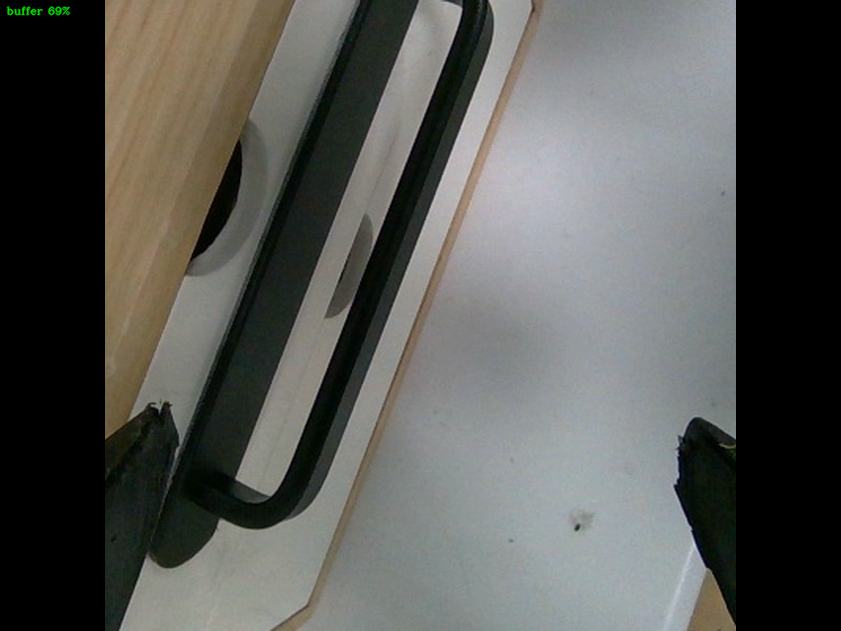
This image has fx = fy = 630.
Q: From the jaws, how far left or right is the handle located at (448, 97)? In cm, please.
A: right 1.7
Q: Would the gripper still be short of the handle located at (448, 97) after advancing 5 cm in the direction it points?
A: yes
